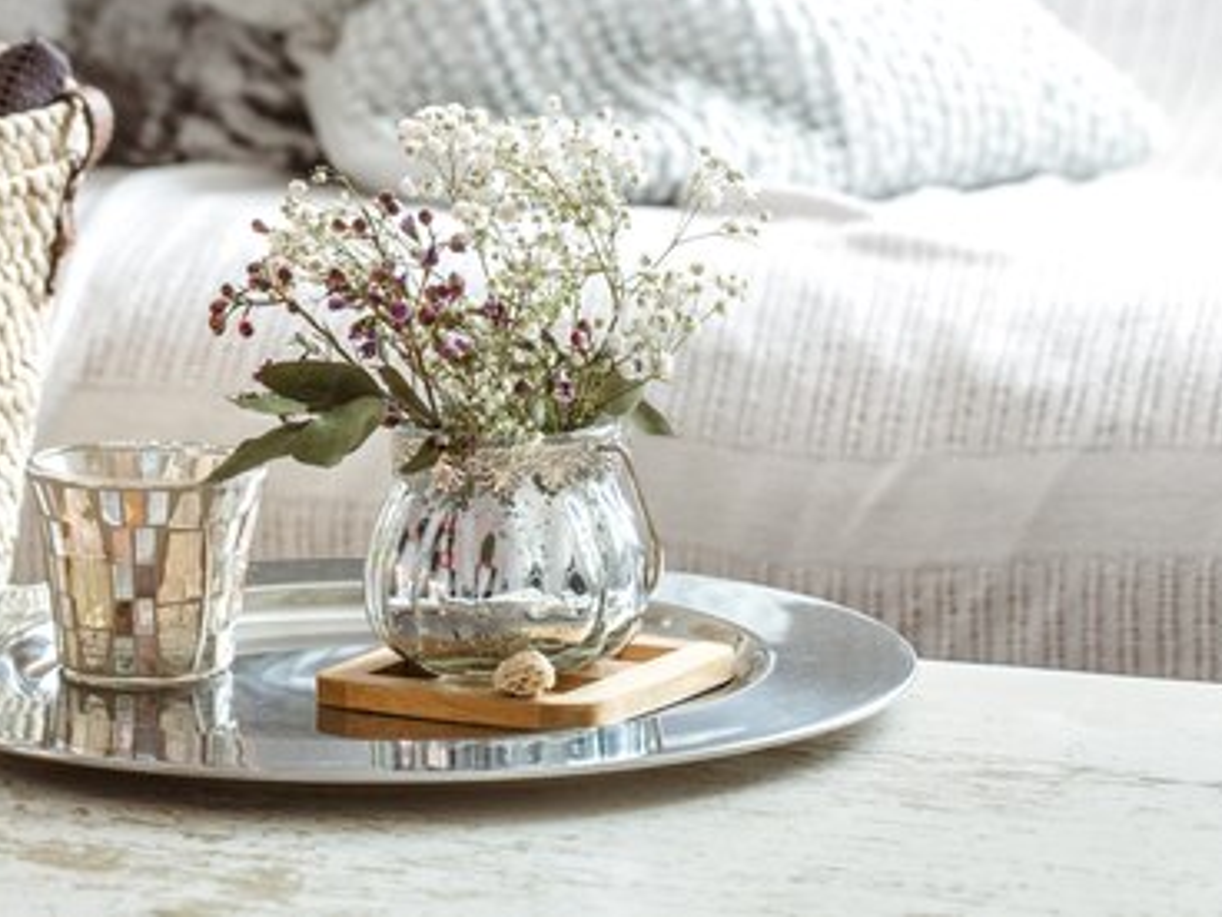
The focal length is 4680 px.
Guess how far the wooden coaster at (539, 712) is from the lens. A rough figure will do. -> 1.6 m.
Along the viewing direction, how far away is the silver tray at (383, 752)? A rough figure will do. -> 1.5 m.
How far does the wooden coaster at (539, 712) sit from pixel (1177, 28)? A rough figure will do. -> 1.4 m.
